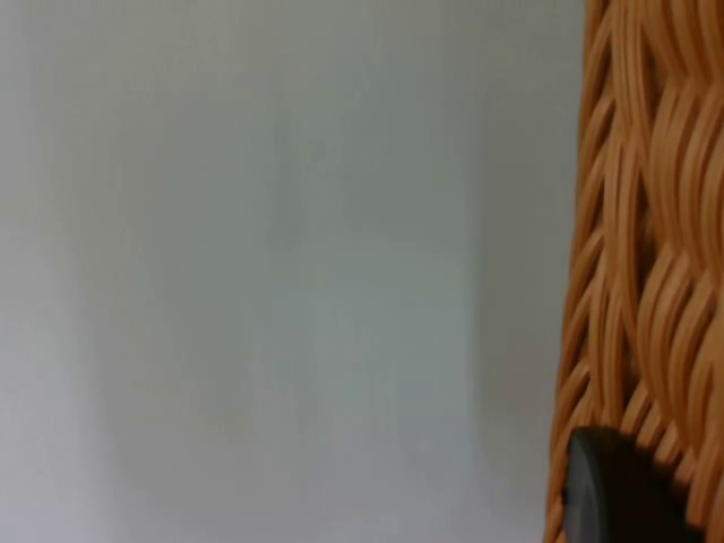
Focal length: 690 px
Question: How far from the spot at (229, 318) is the spot at (127, 201)? [inches]
Answer: 2.1 inches.

Question: is the spot at (165, 28) closer than 15 inches to the camera
Return a boolean.
Answer: True

Question: Need depth of the spot at (229, 318) from the camera. [inches]
Answer: 9.7 inches.

